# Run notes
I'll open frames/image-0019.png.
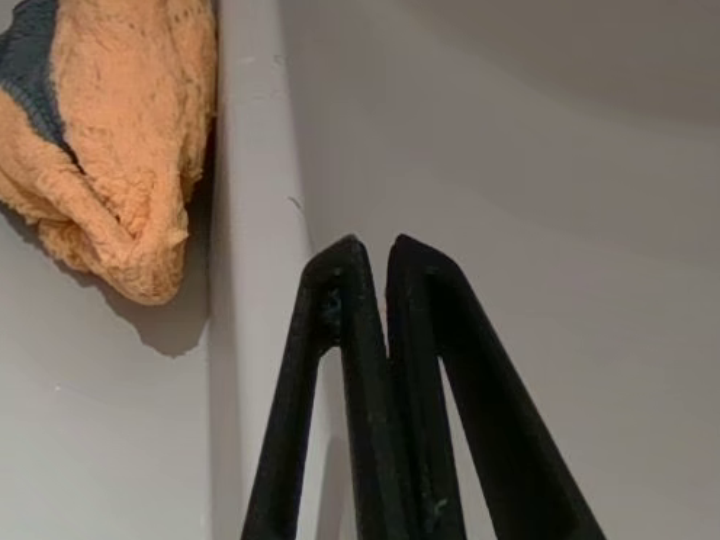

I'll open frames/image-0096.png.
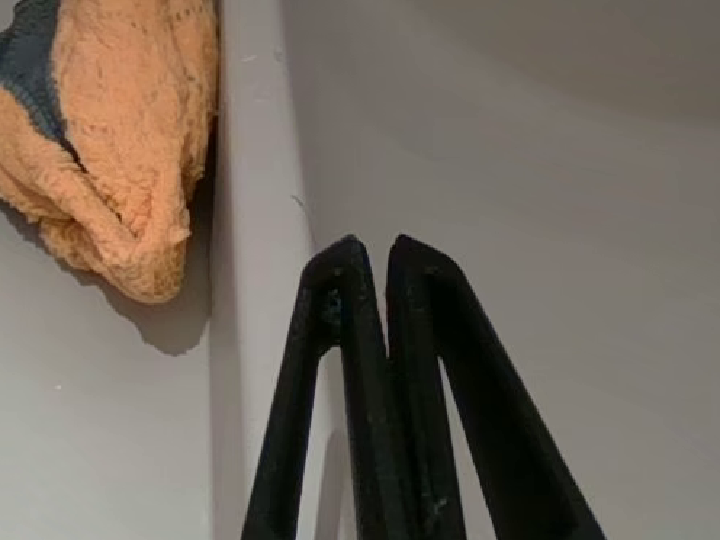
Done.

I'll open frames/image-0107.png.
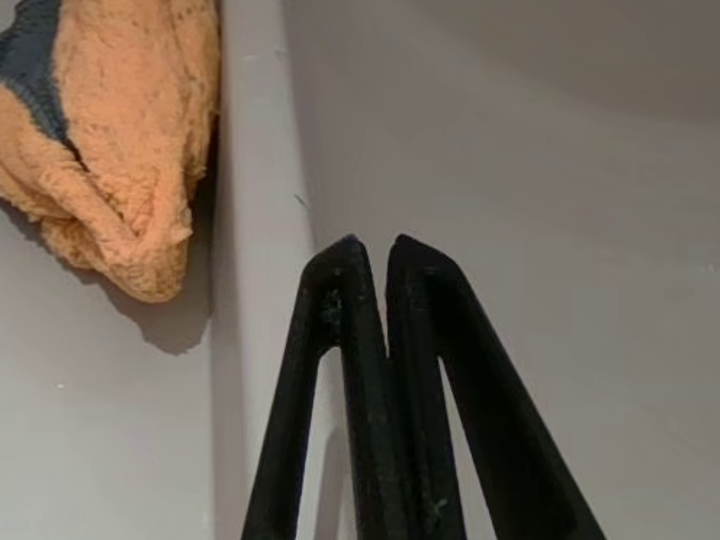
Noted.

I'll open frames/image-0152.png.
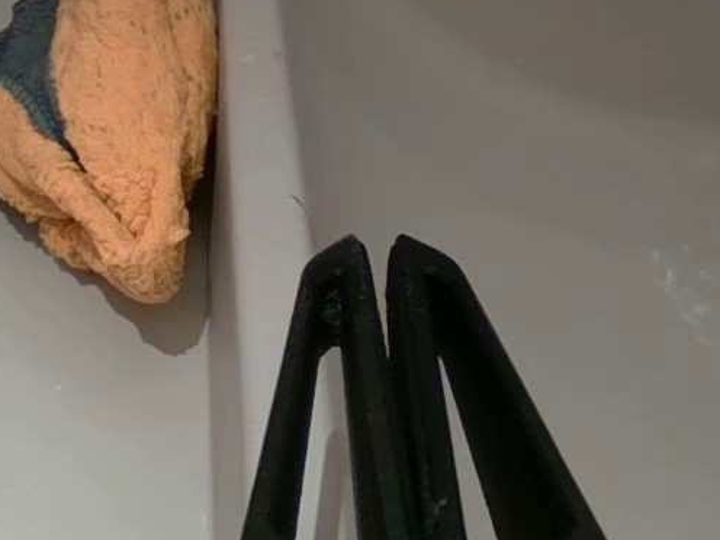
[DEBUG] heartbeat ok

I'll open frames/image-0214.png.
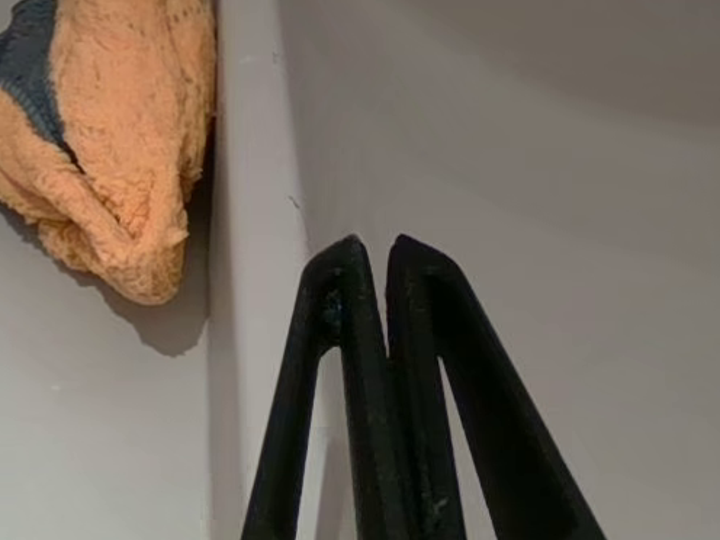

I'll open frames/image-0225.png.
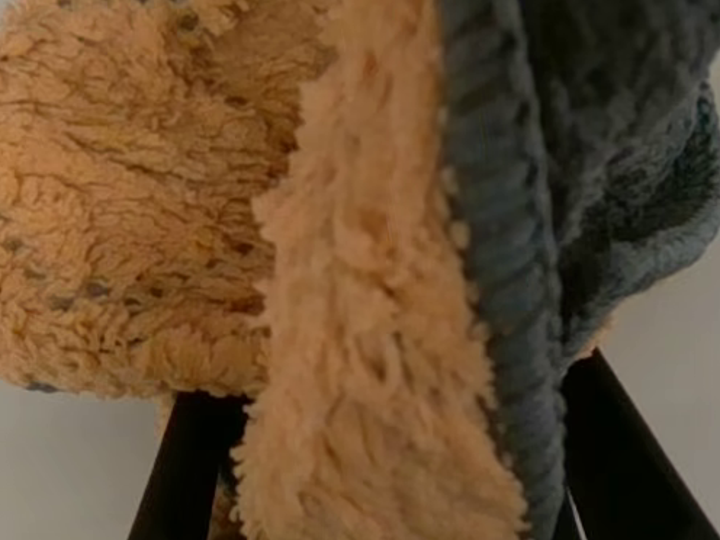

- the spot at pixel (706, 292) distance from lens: 14.2 cm
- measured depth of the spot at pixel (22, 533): 15.3 cm
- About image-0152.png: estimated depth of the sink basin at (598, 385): 30.2 cm
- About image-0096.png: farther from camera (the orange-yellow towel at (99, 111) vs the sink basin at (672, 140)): The sink basin
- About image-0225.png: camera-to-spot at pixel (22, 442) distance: 14.9 cm
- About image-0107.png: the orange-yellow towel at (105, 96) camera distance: 21.9 cm
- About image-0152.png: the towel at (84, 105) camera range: 21.8 cm
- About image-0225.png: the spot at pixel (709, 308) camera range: 14.3 cm
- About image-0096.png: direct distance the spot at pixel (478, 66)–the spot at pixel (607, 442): 18.3 cm
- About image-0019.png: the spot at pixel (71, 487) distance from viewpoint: 21.5 cm
